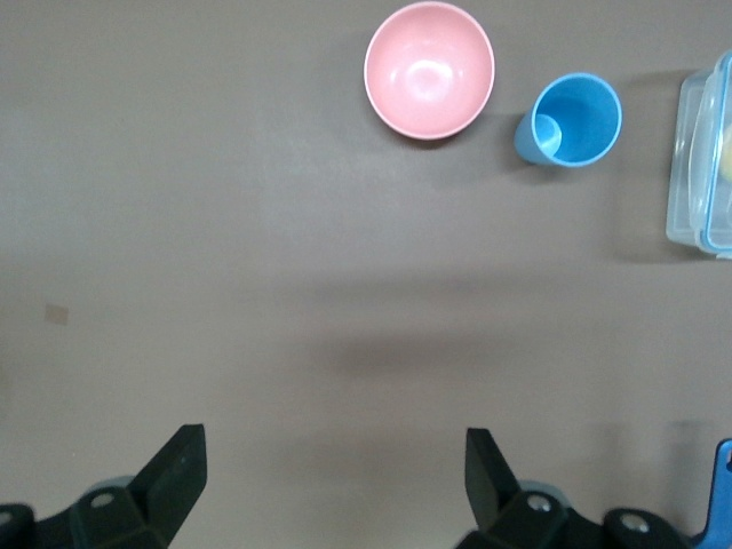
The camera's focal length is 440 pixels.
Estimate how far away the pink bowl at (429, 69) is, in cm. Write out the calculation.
Real size: about 13.5 cm
Opposite edges: (364, 70), (494, 70)
Apparent size = 494 - 364 = 130 px
Depth = focal length * real size / apparent size = 440 * 13.5 / 130 = 45.7 cm
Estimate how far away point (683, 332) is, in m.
0.541
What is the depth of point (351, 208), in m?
0.533
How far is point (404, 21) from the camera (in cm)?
45.9
